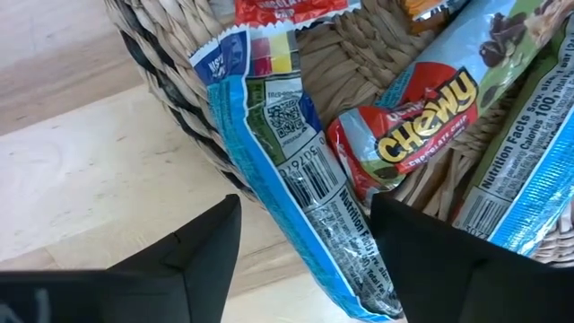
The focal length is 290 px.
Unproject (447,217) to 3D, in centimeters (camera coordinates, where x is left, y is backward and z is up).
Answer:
(-7.2, -12.9, -2.6)

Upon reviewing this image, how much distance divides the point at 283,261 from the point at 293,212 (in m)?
0.05

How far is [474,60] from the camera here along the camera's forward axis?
0.09 metres

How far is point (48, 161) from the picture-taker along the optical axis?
0.339 ft

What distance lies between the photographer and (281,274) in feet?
0.44

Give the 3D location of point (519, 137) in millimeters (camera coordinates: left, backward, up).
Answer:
(-87, -107, 8)

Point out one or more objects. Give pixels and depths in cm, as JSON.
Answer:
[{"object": "blue-edged bar", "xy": [297, 197], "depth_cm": 8.7}]

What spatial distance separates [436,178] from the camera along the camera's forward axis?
125mm

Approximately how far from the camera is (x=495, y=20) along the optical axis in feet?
0.27

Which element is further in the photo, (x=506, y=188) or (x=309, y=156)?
(x=506, y=188)

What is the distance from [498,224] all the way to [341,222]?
2.57 inches

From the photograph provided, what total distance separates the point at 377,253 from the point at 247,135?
61 millimetres

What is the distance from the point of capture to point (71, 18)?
9.2cm

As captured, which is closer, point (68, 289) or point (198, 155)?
point (68, 289)

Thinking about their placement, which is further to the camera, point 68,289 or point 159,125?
point 159,125

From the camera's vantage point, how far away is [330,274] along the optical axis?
0.10 m

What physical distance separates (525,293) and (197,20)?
107 millimetres

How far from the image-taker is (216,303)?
0.08 m
